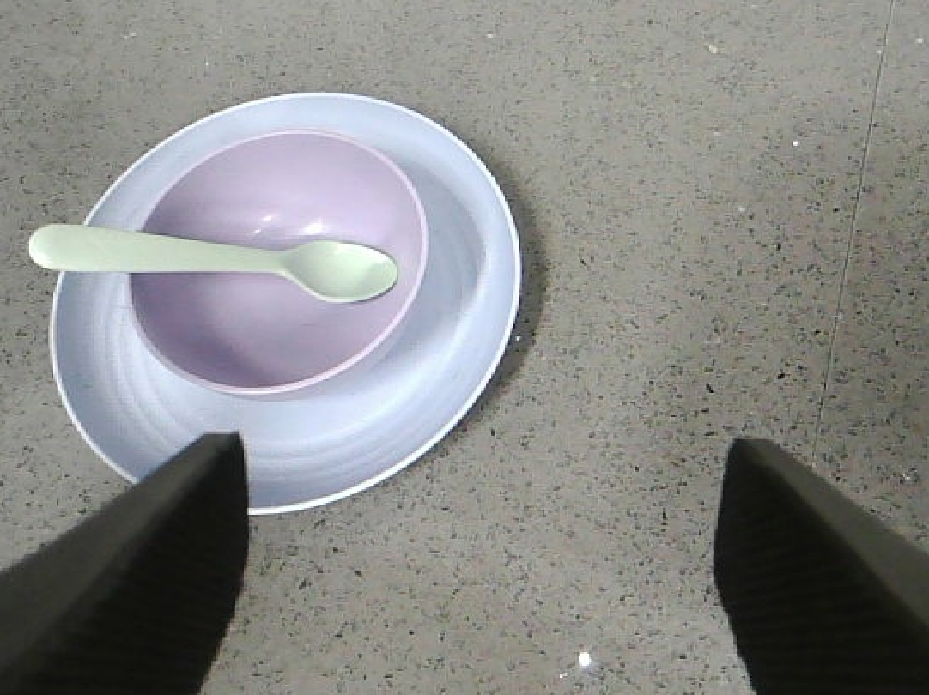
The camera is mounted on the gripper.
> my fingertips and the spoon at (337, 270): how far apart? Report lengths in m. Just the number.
0.299
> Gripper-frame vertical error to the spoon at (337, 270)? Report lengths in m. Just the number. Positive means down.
0.069
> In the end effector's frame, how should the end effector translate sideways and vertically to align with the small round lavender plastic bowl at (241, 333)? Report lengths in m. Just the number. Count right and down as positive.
-0.115, 0.096
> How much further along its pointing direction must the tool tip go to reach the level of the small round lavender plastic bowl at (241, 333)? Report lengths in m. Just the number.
0.266
